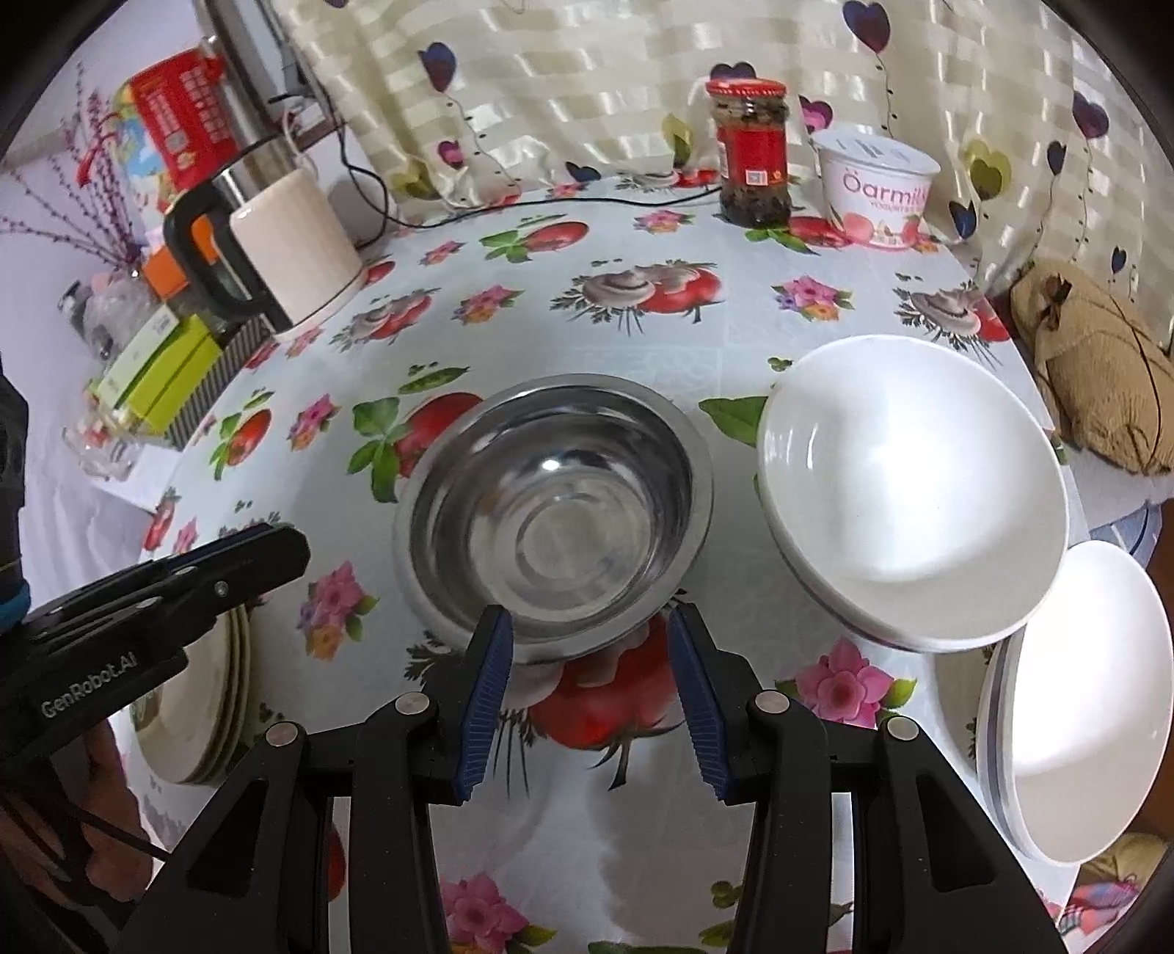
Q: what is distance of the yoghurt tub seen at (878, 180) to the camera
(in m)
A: approx. 0.223 m
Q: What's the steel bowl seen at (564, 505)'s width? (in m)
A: approx. 0.126 m
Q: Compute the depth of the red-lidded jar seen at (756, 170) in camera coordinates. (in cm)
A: approx. 27.1 cm
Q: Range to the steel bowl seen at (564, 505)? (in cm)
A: approx. 21.1 cm
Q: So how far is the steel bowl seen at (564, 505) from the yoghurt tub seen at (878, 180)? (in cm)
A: approx. 33.7 cm
